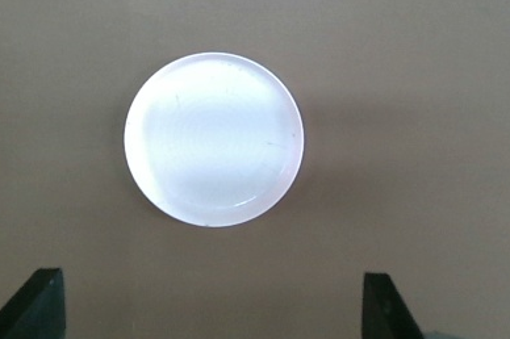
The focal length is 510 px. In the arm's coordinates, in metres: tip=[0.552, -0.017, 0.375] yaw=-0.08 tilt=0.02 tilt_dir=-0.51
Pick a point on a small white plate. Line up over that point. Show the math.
Small white plate: at (214, 129)
Where the gripper would land: (232, 112)
Gap right in the picture ≈ -0.019 m
Gap up in the picture ≈ -0.018 m
Picture right, in the arm's axes = (cos(yaw), sin(yaw)) = (cos(-0.08), sin(-0.08)) = (0.997, -0.080)
Picture up, in the arm's axes = (-sin(yaw), cos(yaw)) = (0.080, 0.997)
Move = gap right × picture right + gap up × picture up = -0.019 × (0.997, -0.080) + (-0.018) × (0.080, 0.997) = (-0.020, -0.016) m
Target = tip + move = (0.552, -0.017) + (-0.020, -0.016) = (0.532, -0.033) m
Distance to move = √((-0.020)² + (-0.016)²) = 0.026 m
Already lined up (within 0.02 m)? 0.026 ≥ 0.02, so no
